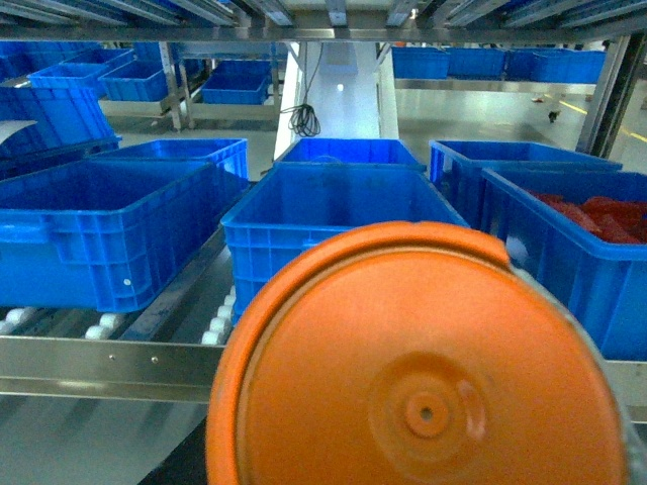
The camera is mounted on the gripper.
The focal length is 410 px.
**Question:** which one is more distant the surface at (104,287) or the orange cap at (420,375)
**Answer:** The surface at (104,287).

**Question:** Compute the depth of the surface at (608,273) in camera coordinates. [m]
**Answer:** 0.484 m.

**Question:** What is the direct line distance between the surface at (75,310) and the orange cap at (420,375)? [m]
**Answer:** 0.672 m.

